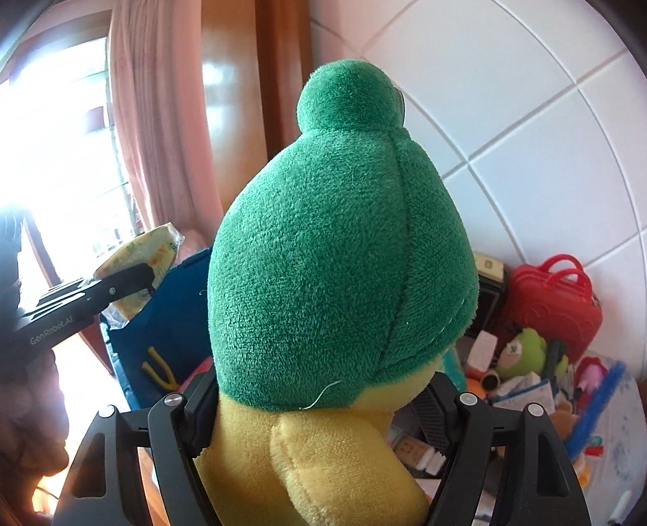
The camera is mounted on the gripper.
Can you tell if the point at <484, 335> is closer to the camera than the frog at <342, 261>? no
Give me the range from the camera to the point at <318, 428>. 6.2 cm
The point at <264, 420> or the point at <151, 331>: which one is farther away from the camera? the point at <151, 331>
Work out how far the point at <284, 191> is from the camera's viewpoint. 7.0 cm
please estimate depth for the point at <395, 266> 6.4 cm
